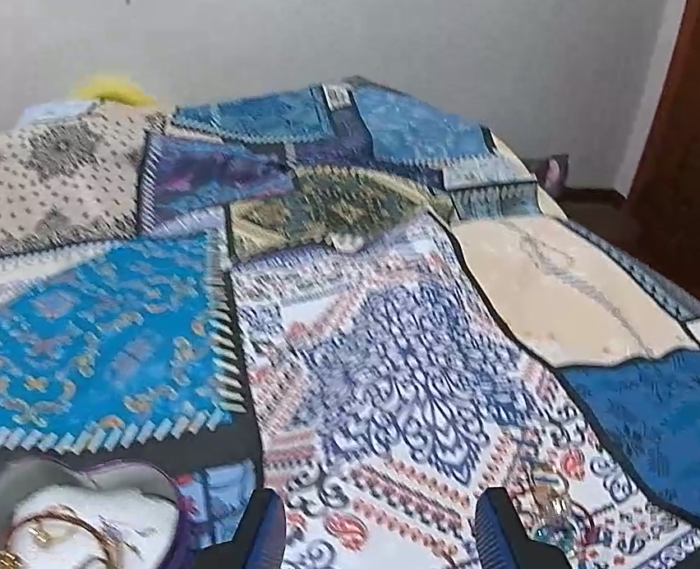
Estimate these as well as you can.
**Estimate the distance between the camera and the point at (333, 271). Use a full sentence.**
From the viewpoint of this photo, the point at (333, 271) is 0.361 meters away.

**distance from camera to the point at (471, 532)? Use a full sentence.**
The camera sees the point at (471, 532) at a depth of 0.176 meters.

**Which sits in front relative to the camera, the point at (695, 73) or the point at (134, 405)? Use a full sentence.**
Of the point at (695, 73) and the point at (134, 405), the lower depth value goes to the point at (134, 405).

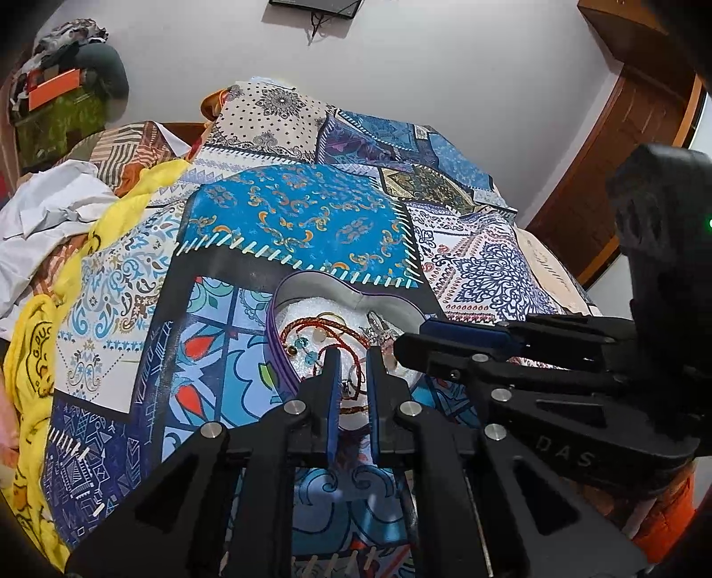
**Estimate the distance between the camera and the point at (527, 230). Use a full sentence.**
From the viewpoint of this photo, the point at (527, 230) is 2.004 meters away.

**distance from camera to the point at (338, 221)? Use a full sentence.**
The camera sees the point at (338, 221) at a depth of 0.261 meters.

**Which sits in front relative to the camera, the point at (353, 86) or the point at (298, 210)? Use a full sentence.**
Of the point at (353, 86) and the point at (298, 210), the lower depth value goes to the point at (298, 210).

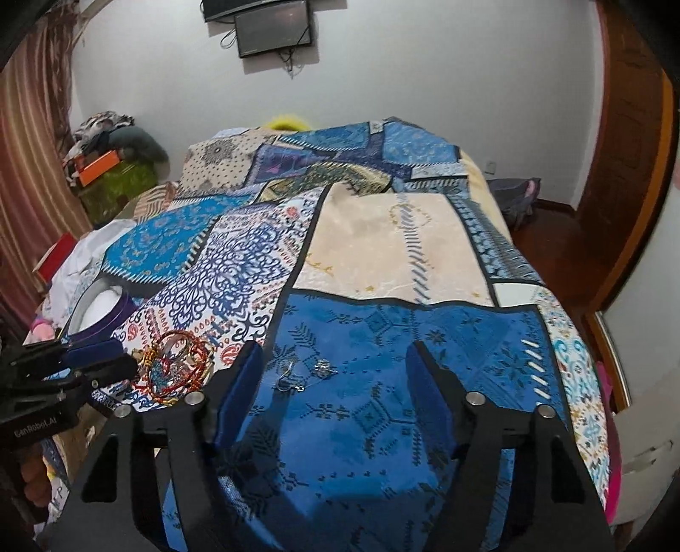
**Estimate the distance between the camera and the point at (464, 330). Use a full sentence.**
From the viewpoint of this photo, the point at (464, 330) is 0.164 meters away.

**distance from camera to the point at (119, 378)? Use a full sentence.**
The camera sees the point at (119, 378) at a depth of 0.128 meters.

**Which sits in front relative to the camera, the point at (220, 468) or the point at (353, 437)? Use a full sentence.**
Of the point at (220, 468) and the point at (353, 437), the lower depth value goes to the point at (220, 468).

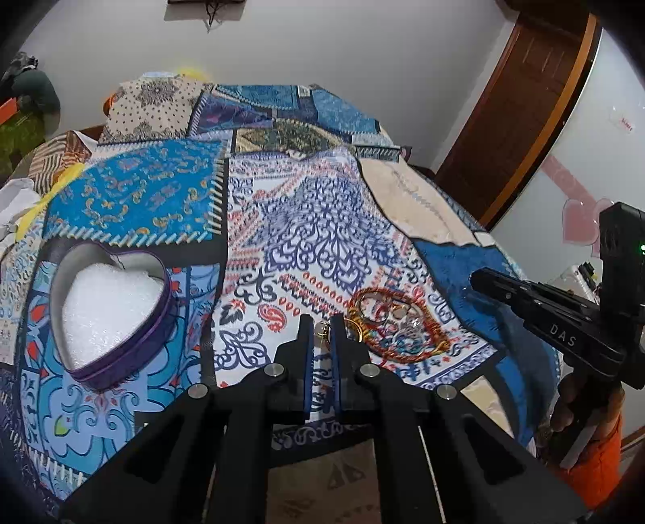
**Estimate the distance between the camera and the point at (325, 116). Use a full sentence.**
From the viewpoint of this photo, the point at (325, 116) is 0.622 meters away.

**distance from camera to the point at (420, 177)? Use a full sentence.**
The camera sees the point at (420, 177) at a depth of 0.401 meters.

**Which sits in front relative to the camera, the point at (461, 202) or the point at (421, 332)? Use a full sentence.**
Of the point at (461, 202) and the point at (421, 332), the lower depth value goes to the point at (421, 332).

